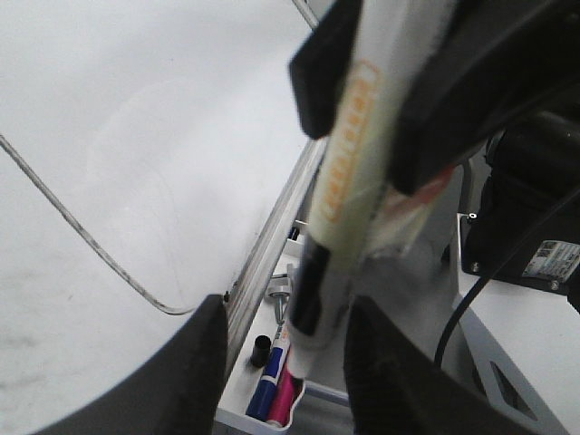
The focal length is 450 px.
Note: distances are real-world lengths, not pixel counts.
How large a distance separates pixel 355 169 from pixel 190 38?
258 mm

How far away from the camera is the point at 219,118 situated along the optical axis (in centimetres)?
30.8

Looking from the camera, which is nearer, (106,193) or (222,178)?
(106,193)

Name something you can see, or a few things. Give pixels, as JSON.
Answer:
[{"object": "pink marker", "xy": [287, 398]}, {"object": "blue marker", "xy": [267, 391]}, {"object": "white tray", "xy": [241, 398]}, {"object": "black cap", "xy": [259, 349]}]

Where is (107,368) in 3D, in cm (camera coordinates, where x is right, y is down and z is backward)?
(-7.8, 7.2, -19.3)

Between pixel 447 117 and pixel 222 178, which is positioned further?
pixel 222 178

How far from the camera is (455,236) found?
1.575 feet

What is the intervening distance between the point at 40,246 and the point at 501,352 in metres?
0.389

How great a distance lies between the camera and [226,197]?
0.289m

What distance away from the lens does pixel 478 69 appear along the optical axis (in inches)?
2.93

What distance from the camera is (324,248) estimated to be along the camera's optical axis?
98mm

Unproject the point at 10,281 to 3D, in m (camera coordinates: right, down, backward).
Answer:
(-0.108, 0.032, -0.174)

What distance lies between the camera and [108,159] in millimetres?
226

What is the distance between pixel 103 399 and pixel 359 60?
69 mm

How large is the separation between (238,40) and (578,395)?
0.417 m

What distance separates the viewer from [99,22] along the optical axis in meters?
0.248

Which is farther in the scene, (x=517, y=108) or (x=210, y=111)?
(x=210, y=111)

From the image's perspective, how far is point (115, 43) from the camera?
0.253 m
